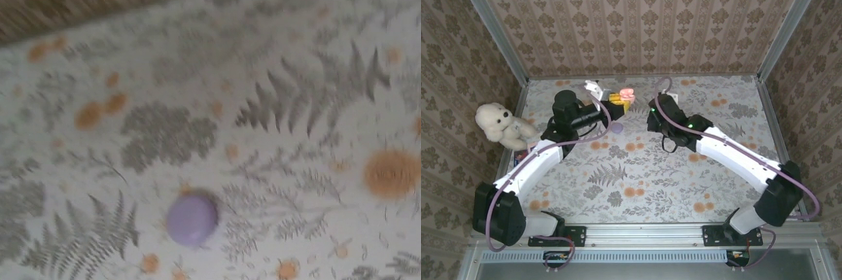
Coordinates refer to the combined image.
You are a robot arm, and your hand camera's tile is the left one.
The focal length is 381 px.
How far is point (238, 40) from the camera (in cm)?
43.0
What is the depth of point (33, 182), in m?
0.465
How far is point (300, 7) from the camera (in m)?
0.417
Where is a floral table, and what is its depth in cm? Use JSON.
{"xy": [416, 79], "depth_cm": 34.4}
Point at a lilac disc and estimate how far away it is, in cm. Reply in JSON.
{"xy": [191, 219], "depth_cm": 34.9}
